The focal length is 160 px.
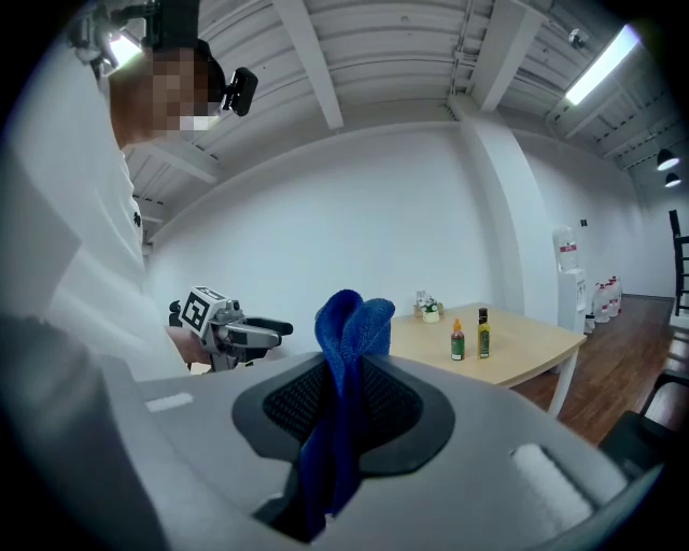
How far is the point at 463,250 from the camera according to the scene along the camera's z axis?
1.245 m

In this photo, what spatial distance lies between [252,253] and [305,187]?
2.845 ft

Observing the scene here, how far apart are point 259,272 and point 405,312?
1.448m

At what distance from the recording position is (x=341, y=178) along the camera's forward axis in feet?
4.635

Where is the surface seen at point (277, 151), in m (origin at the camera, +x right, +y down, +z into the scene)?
(-0.763, -1.338, 1.462)

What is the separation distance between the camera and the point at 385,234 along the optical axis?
1353 mm

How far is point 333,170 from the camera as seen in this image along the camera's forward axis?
4.678 feet

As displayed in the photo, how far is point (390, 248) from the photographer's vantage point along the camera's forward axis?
4.420 ft

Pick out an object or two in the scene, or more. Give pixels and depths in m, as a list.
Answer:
- yellow-label bottle [483,334]: 0.491 m

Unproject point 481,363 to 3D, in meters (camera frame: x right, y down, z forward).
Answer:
(0.507, 0.340, 0.458)

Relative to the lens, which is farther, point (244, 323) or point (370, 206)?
point (370, 206)

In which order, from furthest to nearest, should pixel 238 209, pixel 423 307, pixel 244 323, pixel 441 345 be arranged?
pixel 238 209, pixel 423 307, pixel 441 345, pixel 244 323

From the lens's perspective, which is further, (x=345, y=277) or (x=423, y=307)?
(x=345, y=277)

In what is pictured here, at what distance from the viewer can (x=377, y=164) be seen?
136.1cm

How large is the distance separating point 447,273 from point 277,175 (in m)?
1.941

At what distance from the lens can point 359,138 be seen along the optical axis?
54.51 inches

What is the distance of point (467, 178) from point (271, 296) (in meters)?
2.260

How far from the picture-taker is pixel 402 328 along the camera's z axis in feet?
3.430
